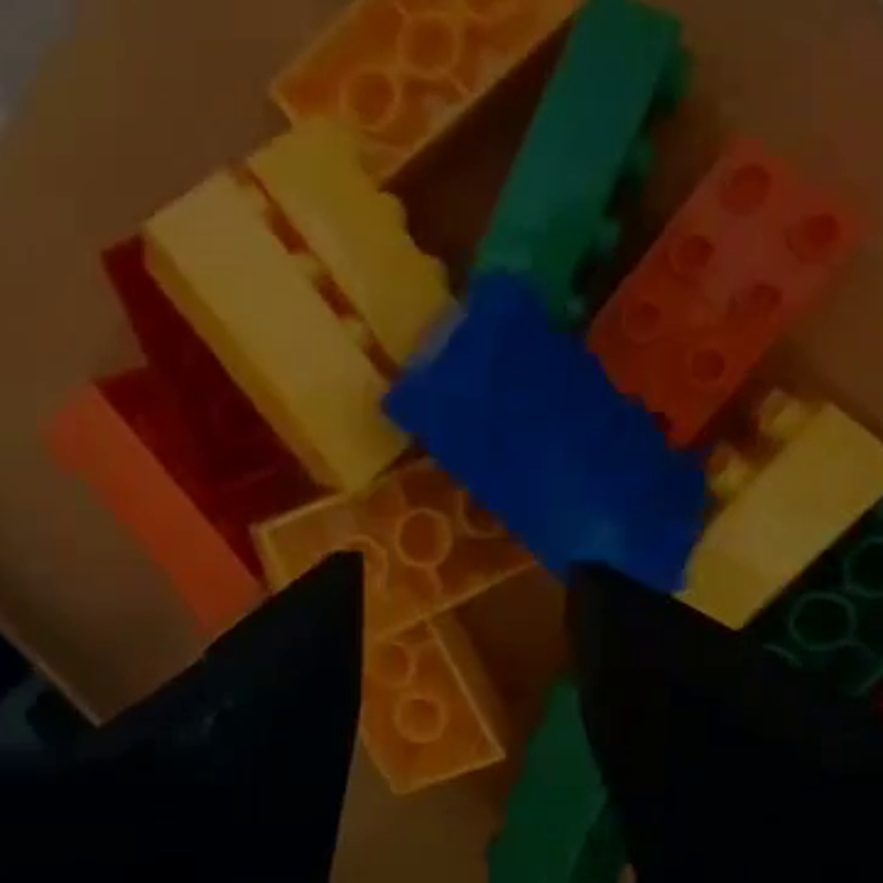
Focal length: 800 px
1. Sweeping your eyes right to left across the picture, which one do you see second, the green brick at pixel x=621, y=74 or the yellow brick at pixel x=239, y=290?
the yellow brick
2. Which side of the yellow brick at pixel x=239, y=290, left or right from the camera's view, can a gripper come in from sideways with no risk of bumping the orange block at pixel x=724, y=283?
left
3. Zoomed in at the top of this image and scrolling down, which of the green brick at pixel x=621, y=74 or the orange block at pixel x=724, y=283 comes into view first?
the green brick
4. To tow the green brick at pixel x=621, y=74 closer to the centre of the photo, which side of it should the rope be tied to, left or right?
left
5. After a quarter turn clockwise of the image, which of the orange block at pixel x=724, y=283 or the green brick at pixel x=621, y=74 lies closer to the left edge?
the orange block
